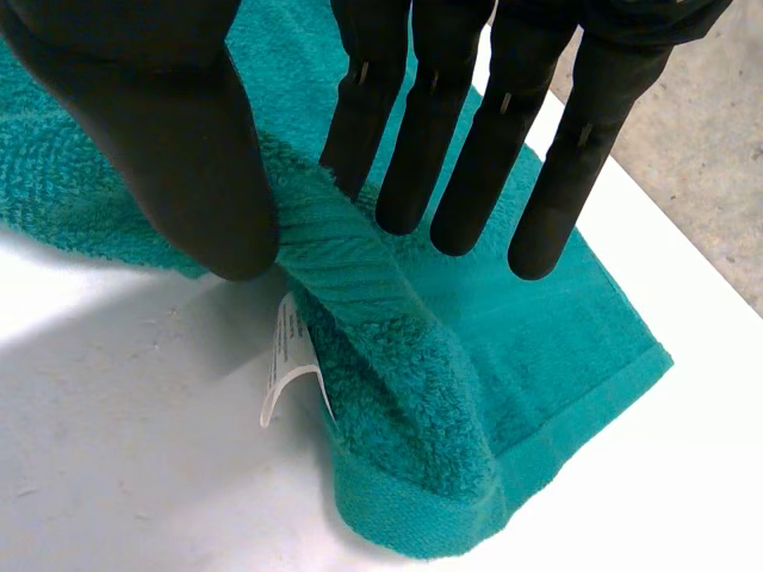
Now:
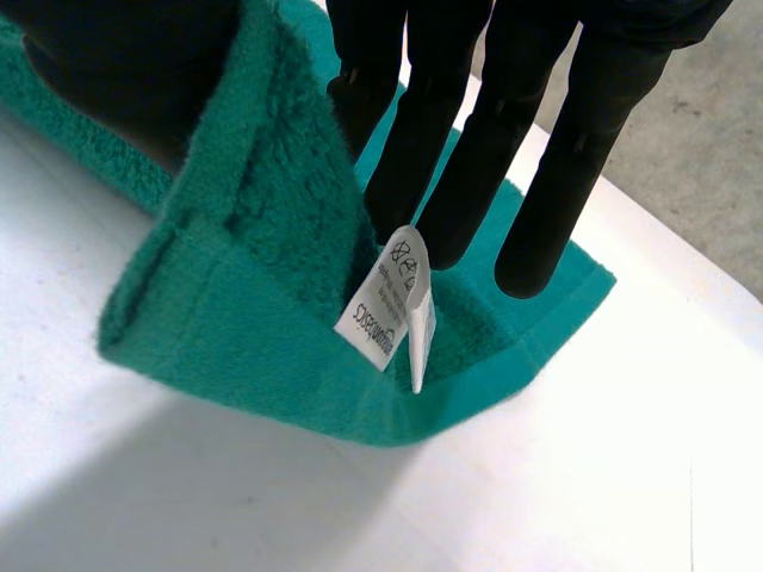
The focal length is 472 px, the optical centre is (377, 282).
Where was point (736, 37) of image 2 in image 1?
out of view
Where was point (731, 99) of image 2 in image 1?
out of view
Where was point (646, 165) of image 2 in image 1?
[711, 207]
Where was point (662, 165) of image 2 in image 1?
[728, 210]
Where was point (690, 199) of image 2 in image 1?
[750, 250]
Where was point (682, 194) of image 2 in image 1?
[742, 244]
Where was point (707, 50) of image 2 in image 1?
out of view
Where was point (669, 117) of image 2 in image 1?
[747, 162]
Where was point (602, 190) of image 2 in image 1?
[662, 229]
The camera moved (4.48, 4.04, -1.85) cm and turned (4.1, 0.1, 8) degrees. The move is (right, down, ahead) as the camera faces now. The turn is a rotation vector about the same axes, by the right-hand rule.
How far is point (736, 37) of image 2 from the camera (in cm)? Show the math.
Match in image 1: out of view, so can't triangulate
Depth ~ 46.6 cm
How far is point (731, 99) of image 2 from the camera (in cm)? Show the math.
Match in image 1: out of view, so can't triangulate
Depth ~ 48.7 cm
